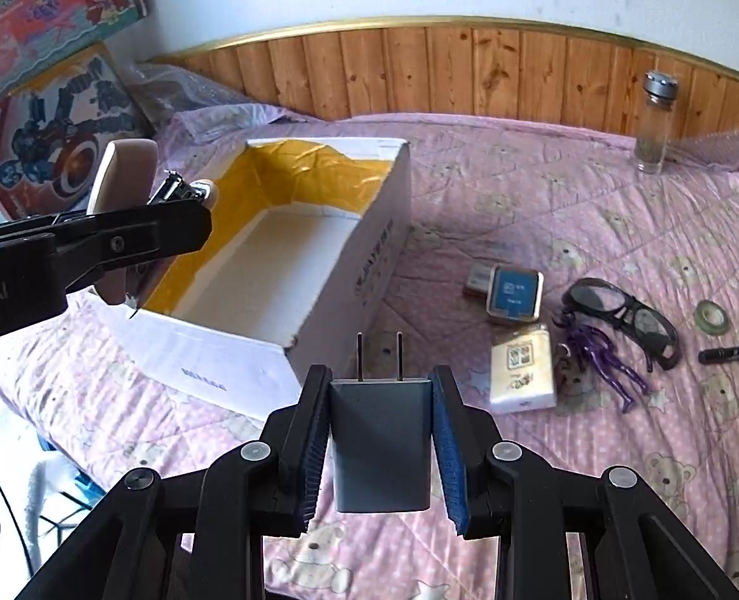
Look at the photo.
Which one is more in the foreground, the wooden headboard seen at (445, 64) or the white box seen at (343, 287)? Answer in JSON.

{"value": "white box"}

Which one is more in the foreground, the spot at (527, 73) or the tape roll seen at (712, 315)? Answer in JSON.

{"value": "tape roll seen at (712, 315)"}

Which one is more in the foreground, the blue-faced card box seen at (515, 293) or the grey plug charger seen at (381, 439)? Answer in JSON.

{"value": "grey plug charger"}

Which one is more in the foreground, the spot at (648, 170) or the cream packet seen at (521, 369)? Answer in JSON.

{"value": "cream packet seen at (521, 369)"}

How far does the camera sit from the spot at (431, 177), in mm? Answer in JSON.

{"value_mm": 592}

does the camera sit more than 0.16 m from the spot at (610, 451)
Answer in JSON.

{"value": true}

